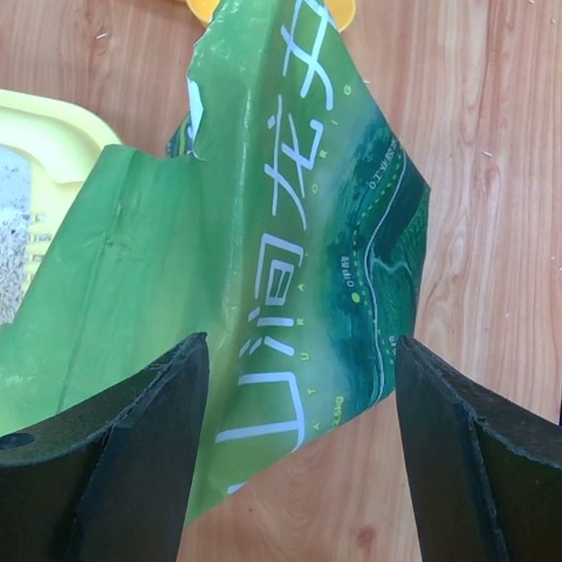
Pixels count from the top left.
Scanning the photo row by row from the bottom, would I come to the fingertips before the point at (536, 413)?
No.

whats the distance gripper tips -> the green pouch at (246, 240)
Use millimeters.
39mm from the fingertips.

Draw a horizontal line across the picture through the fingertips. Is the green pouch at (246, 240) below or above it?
In the picture, the green pouch at (246, 240) is above the fingertips.

